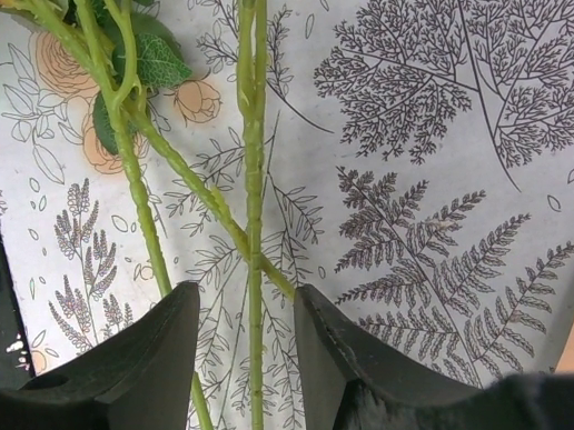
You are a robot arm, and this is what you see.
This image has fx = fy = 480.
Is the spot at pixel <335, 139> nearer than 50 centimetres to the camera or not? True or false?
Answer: true
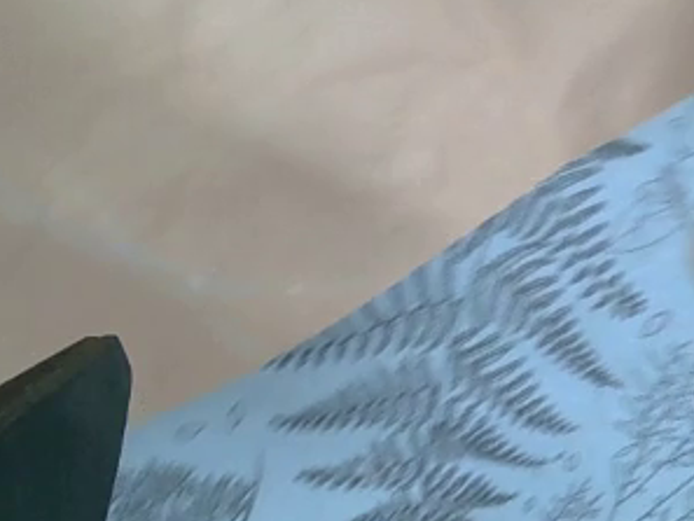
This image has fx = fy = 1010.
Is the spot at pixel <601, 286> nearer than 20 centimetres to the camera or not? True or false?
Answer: false
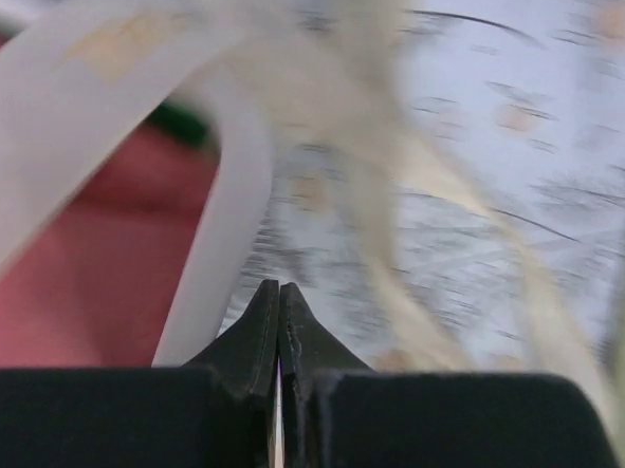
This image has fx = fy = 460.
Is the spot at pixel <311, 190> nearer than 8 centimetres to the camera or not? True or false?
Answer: false
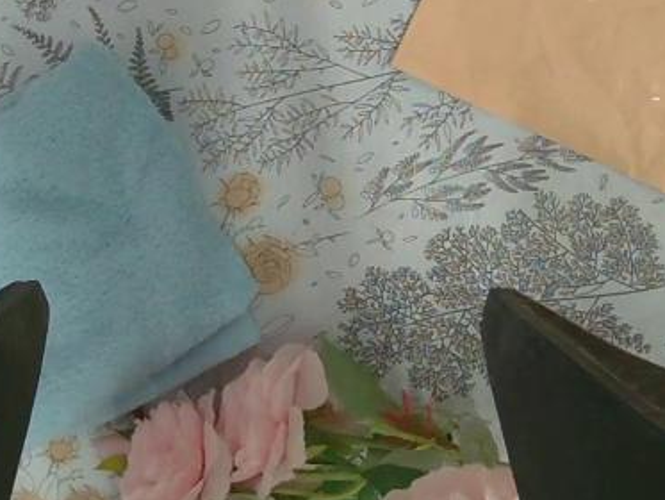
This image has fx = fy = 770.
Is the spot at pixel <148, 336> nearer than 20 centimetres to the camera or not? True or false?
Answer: false
